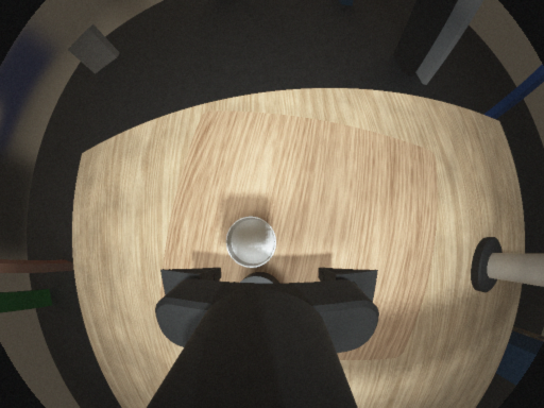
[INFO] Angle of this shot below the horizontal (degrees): 79
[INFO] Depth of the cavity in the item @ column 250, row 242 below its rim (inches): 0.4
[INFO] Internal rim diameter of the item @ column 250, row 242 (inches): 2.0
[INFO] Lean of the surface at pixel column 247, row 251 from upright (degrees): 90
